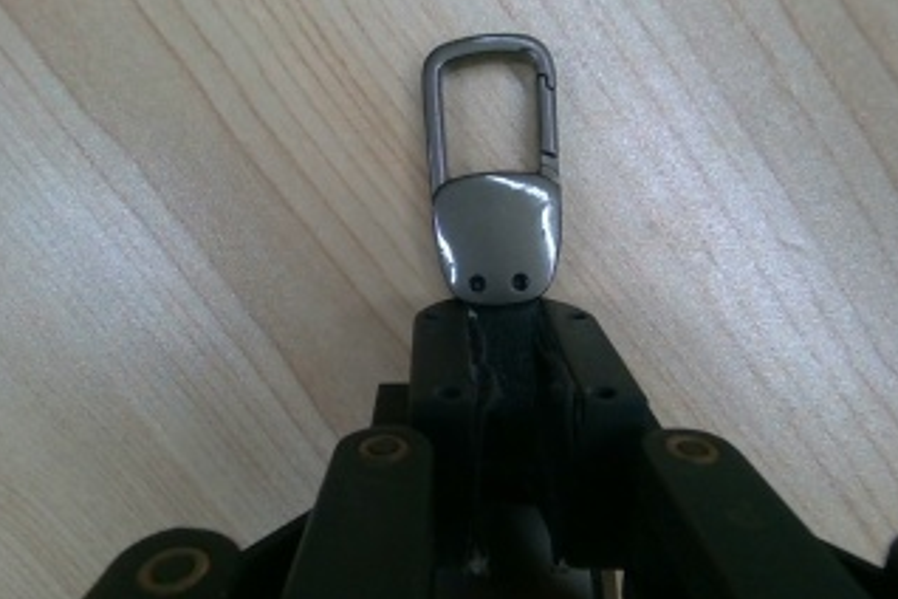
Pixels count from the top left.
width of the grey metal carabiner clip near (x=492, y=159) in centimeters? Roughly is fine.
roughly 2 centimetres
